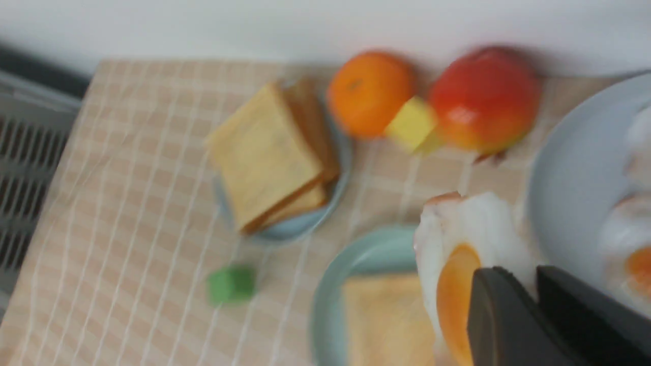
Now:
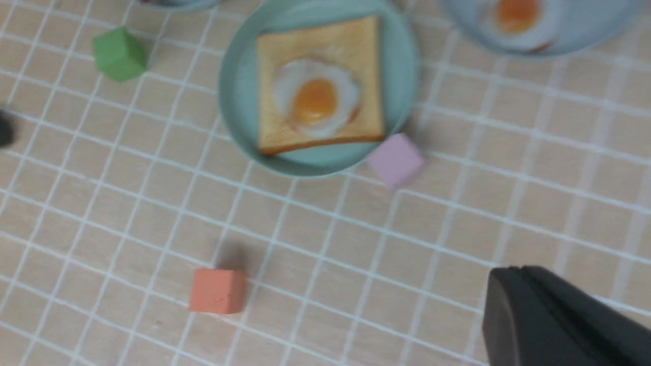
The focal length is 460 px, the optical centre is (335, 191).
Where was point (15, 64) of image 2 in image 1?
[161, 280]
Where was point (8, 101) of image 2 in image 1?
[157, 316]
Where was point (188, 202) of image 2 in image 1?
out of view
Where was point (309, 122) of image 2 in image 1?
out of view
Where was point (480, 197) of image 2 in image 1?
out of view
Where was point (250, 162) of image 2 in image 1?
out of view
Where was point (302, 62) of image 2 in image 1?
[386, 321]
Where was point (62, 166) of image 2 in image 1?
out of view
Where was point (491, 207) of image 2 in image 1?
out of view
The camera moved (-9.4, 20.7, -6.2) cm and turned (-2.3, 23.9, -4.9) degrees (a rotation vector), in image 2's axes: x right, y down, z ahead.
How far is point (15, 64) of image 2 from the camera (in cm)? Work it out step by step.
Same point in image 1: (161, 280)
Lens distortion: small
Corrected for the turn = (161, 280) rotated by (2.3, -23.9, 4.9) degrees = (-126, 256)
Disparity in y = 256 - 64 = 192 px
Pixels from centre = 256 - 191 = 65 px
Depth = (focal length * move down - pixels from centre * move ahead) / disparity = (460 * 20.7 - 65 * (-6.2)) / 192 = (9522 - (-403)) / 192 = 9925 / 192 = 51.7 cm
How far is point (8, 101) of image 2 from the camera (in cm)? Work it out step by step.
Same point in image 1: (157, 316)
Lens distortion: small
Corrected for the turn = (157, 316) rotated by (2.3, -23.9, 4.9) degrees = (-136, 303)
Disparity in y = 303 - 101 = 202 px
Pixels from centre = 303 - 191 = 112 px
Depth = (focal length * move down - pixels from centre * move ahead) / disparity = (460 * 20.7 - 112 * (-6.2)) / 202 = (9522 - (-694.4)) / 202 = 10216.4 / 202 = 50.6 cm
